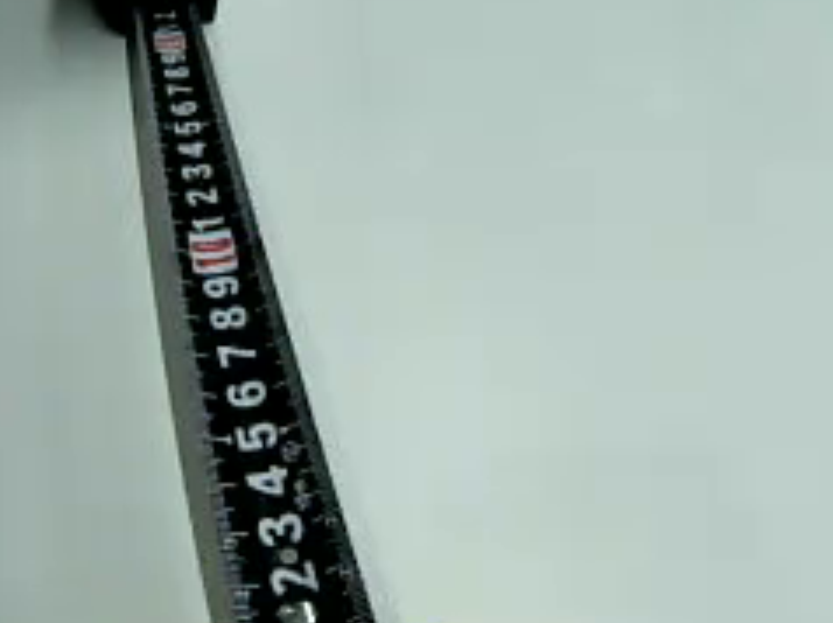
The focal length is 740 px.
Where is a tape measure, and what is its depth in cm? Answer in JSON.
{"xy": [281, 547], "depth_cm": 12.2}
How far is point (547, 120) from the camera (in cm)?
23.1
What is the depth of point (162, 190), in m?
0.191
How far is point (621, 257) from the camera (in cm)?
19.4
